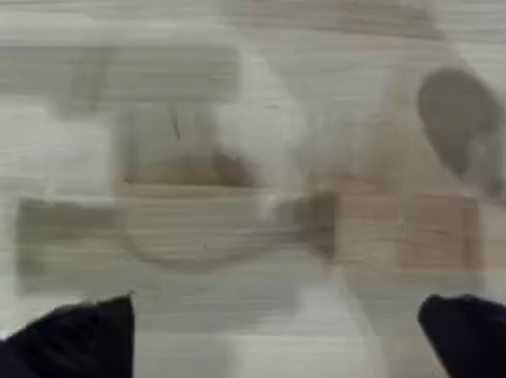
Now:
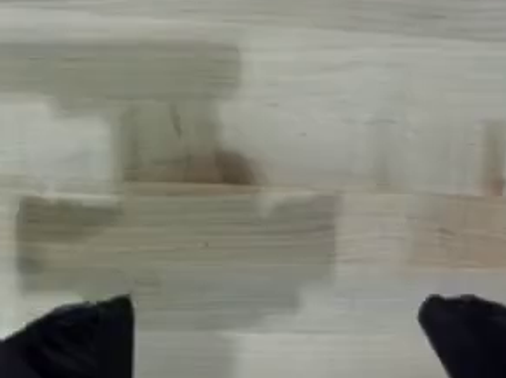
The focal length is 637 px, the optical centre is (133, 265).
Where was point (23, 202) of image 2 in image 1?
[22, 204]
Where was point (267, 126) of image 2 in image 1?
[265, 128]
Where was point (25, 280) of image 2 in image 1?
[23, 282]
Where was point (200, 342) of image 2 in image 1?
[199, 343]
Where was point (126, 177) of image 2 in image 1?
[125, 179]
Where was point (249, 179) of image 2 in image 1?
[247, 181]
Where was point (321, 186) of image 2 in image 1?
[319, 188]
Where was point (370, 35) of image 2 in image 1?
[367, 38]
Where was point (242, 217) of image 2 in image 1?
[241, 219]
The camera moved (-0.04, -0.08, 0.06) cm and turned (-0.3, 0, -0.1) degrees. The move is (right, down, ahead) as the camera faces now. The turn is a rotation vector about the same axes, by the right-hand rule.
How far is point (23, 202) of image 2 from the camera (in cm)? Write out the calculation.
Same point in image 1: (22, 204)
Lens distortion: small
Corrected for the turn = (22, 204) rotated by (0.3, 0, 0.1) degrees = (22, 200)
Shift in y = 200 - 202 = -2 px, too small to triangulate
Estimated depth ≈ 37.0 cm
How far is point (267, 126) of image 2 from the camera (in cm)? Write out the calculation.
Same point in image 1: (265, 128)
Lens distortion: small
Corrected for the turn = (265, 128) rotated by (0.3, 0, 0.1) degrees = (265, 125)
Shift in x = 265 - 267 = -2 px, too small to triangulate
Estimated depth ≈ 37.6 cm
